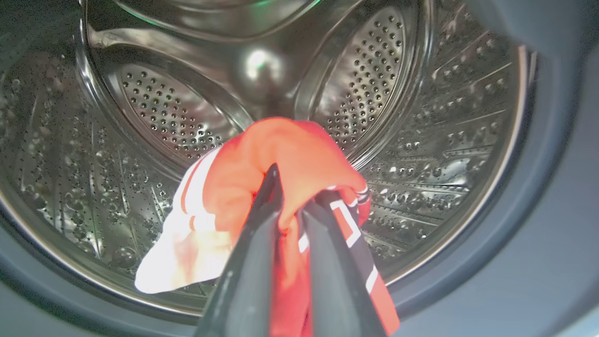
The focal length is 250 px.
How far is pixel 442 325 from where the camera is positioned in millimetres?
194

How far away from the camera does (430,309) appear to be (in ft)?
0.676

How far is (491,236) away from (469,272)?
33 millimetres

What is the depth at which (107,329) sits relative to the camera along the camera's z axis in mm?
188

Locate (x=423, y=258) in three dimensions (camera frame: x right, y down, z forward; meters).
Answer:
(0.116, 0.084, 0.242)

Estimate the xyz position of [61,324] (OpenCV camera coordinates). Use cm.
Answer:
(-15.5, 10.2, 15.9)

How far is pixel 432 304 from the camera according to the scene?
0.678 ft

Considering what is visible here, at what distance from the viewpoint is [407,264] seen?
0.823ft

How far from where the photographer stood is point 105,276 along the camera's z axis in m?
0.206

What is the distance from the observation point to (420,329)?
0.670ft

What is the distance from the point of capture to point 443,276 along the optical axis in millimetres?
212

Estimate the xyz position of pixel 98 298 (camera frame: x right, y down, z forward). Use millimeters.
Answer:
(-156, 101, 193)

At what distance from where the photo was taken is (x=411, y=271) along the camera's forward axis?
24.5 centimetres
